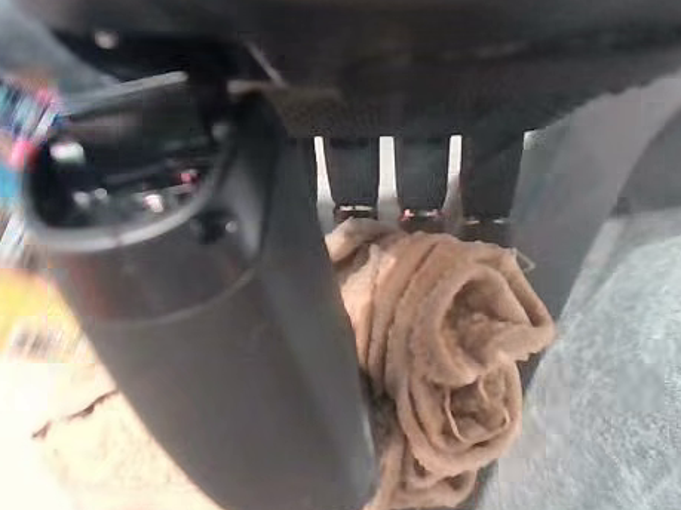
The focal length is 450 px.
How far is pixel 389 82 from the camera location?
64 mm

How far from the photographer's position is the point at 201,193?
6.6cm

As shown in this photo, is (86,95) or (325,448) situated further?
(325,448)

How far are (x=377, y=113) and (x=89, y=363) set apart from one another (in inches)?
4.33

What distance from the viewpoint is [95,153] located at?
7.0 centimetres

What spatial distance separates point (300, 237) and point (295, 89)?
2.5 centimetres

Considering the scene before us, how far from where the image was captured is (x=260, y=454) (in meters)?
0.090

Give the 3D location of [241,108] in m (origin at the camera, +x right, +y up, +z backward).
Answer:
(-0.015, 0.022, -0.069)

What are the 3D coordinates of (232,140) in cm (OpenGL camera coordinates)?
(-1.6, 1.7, -6.8)

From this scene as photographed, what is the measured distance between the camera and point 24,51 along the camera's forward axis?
2.35 inches

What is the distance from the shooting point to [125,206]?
7.1cm

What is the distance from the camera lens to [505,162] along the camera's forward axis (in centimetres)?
10.8

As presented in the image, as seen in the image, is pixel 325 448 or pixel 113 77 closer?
pixel 113 77

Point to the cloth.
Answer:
(447, 363)

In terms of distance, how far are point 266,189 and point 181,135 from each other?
1.4 centimetres

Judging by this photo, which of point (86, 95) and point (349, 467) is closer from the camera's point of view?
point (86, 95)

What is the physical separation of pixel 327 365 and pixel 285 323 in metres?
0.015

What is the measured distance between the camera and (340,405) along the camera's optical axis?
0.092m
